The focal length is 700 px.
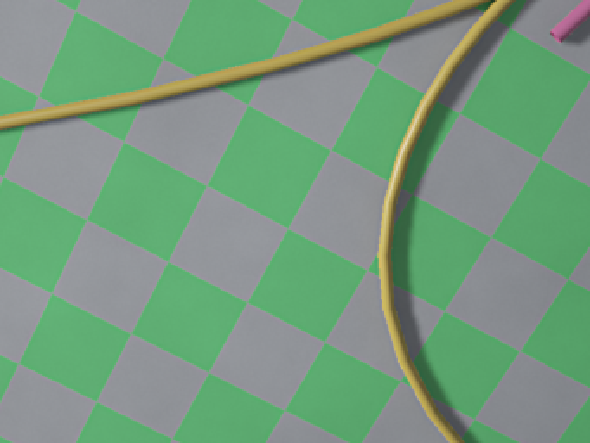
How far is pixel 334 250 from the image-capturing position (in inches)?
10.57

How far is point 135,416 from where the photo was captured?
29.6 centimetres

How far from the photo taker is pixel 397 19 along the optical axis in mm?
244

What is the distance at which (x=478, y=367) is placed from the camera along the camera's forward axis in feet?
0.91

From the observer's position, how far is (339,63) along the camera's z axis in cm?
25.0

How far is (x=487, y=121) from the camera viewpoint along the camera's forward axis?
25.0 centimetres

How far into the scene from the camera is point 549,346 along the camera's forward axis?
27.1cm

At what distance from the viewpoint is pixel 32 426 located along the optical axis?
0.30 meters

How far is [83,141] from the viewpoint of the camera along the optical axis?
266 mm
